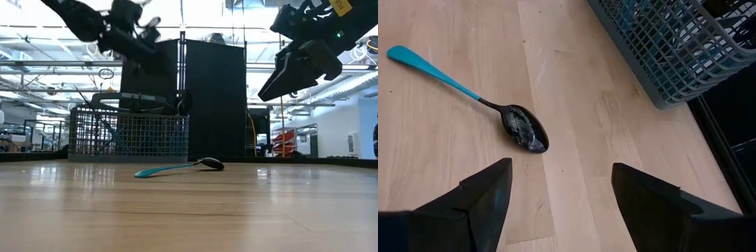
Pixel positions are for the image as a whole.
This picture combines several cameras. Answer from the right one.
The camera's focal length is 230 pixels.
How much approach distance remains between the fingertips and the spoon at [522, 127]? about 0.13 metres
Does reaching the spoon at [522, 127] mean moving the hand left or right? left
